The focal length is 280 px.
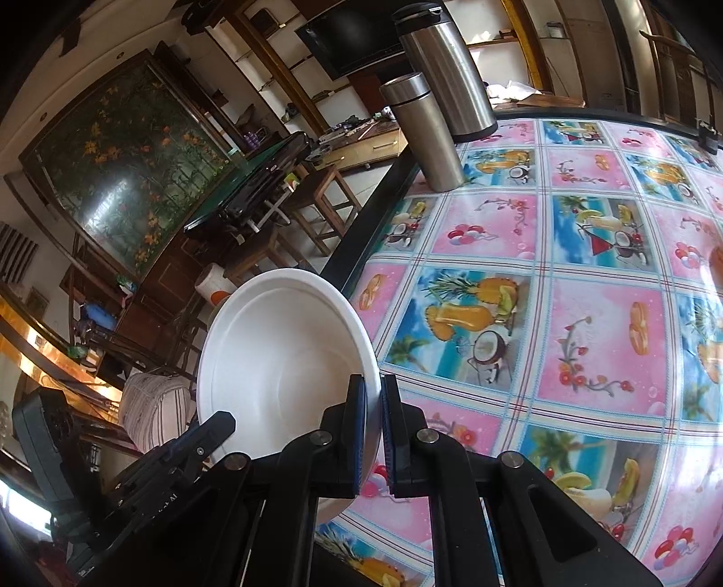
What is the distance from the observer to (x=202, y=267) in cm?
243.5

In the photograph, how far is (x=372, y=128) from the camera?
2.08m

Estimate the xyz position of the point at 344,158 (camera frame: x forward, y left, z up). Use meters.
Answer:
(2.295, 0.230, 1.407)

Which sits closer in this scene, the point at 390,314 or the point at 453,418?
the point at 453,418

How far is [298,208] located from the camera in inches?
57.75

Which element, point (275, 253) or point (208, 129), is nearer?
point (275, 253)

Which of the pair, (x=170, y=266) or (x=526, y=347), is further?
(x=170, y=266)

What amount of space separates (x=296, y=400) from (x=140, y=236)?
286.8 centimetres

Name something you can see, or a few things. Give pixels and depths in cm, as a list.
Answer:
- desk (588, 325): 18.9 cm

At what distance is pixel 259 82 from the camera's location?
6.611 feet

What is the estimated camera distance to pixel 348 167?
2.38m

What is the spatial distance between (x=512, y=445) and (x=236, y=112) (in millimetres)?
3870

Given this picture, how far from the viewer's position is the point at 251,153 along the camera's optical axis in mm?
2664

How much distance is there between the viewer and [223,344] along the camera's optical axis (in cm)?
17.6

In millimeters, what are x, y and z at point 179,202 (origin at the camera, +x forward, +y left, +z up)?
(2222, 1966, 1120)

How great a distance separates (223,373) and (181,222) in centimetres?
292.0

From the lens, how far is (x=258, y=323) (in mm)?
181

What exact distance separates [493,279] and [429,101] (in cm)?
24.6
